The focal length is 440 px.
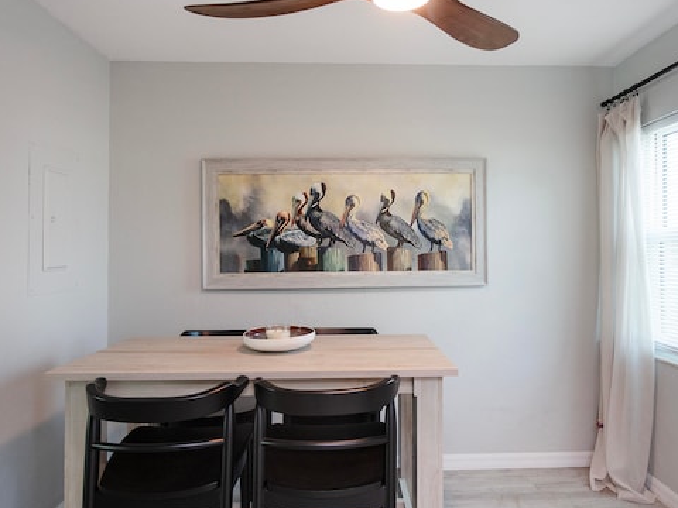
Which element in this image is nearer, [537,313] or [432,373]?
[432,373]

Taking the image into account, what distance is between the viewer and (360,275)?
2813 millimetres

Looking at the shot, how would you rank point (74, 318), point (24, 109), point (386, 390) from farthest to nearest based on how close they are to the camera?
point (74, 318) > point (24, 109) > point (386, 390)

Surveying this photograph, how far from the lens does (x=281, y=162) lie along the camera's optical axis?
2.81m

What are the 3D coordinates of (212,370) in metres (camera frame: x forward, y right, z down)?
(1.67, -0.46, 0.43)

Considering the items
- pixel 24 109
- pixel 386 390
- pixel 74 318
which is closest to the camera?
pixel 386 390

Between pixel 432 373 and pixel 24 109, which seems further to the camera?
pixel 24 109

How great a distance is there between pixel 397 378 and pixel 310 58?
2104 millimetres

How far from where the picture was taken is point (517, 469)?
9.10 feet

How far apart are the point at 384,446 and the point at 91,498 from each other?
975 mm

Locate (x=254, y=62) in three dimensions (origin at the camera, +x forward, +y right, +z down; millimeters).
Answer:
(2844, -527, -1215)

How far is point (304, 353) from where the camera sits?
1.92 m

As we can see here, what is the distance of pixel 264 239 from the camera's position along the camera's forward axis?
2.84m

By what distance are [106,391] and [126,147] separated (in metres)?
1.74

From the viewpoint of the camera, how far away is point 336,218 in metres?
2.82

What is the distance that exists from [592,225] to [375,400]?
7.04 feet

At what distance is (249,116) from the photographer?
2856mm

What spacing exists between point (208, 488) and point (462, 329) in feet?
5.99

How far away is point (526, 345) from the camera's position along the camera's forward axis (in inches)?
111

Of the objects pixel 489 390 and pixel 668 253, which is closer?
pixel 668 253

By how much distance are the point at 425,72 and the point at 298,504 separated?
2.50 m

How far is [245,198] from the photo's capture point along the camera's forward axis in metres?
2.84

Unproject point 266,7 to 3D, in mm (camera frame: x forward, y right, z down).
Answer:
(1495, -240, -825)
